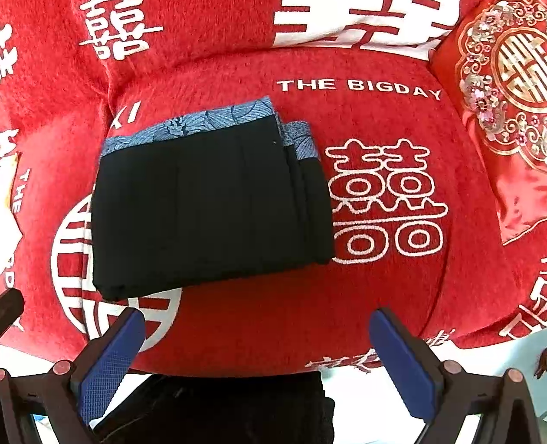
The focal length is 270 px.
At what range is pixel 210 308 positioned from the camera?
0.330 m

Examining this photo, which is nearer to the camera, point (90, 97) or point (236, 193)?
point (236, 193)

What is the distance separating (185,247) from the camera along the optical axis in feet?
0.919

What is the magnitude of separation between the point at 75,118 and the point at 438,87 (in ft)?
2.561

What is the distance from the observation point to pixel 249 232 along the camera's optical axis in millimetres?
278

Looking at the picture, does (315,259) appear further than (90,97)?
No

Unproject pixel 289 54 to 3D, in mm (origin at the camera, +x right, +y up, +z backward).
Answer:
(35, 317, -432)

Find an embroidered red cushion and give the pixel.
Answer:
[526, 110]

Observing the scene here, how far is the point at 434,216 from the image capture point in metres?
0.344

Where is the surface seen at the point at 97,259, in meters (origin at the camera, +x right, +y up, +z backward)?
(-0.226, -0.047, -0.289)

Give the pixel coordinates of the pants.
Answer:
(207, 206)

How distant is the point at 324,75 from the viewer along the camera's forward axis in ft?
1.377

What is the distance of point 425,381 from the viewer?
62 millimetres

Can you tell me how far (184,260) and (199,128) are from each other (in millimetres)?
161

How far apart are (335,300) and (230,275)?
0.142 meters

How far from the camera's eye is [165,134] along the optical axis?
1.012 feet

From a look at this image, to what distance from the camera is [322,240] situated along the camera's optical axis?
0.943 ft

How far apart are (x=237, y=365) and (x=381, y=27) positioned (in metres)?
0.627
